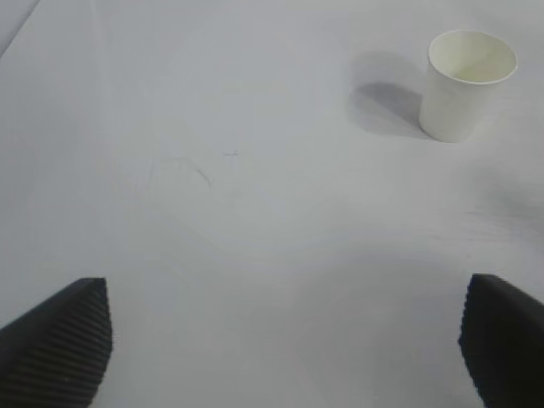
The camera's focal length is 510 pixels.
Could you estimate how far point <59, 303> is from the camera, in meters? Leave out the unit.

0.106

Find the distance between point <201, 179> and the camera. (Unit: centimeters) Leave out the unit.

46.5

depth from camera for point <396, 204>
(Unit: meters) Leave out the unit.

0.443

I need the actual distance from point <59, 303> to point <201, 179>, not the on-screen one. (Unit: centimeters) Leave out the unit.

36.2

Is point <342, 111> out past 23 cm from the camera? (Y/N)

Y

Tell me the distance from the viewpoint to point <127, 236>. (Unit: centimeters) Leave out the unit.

43.1

